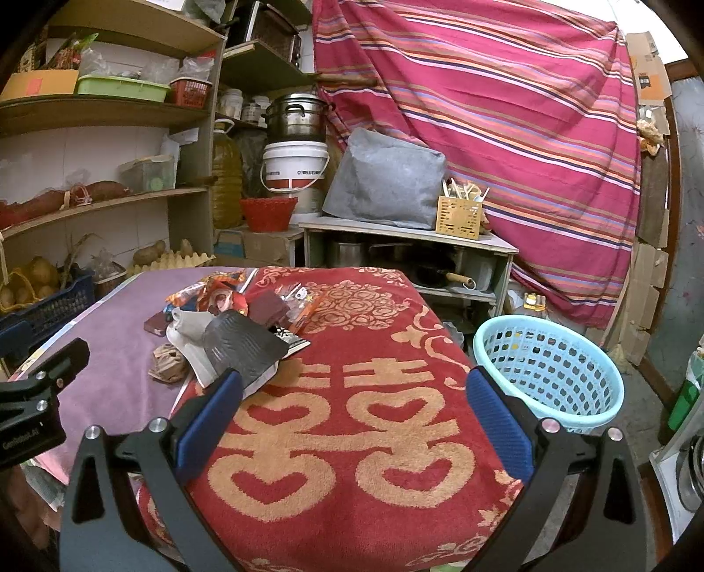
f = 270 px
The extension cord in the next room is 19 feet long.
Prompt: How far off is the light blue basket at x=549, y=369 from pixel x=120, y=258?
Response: ~128.7 centimetres

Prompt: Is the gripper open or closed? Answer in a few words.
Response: It is open.

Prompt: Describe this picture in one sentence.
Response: A cluttered storage room with loaded shelves, a striped pink cloth hanging at the back, and a table covered in red and purple cloth with a pile of small items on it, seen past a robot gripper.

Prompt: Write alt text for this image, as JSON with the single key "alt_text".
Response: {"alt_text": "Gripper jaws in front of a table with a patterned red cloth, with crowded shelves and a pink striped curtain behind"}

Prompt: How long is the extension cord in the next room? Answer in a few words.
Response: 19 feet

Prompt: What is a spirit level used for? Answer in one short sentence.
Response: It shows whether a surface is perfectly horizontal or vertical.

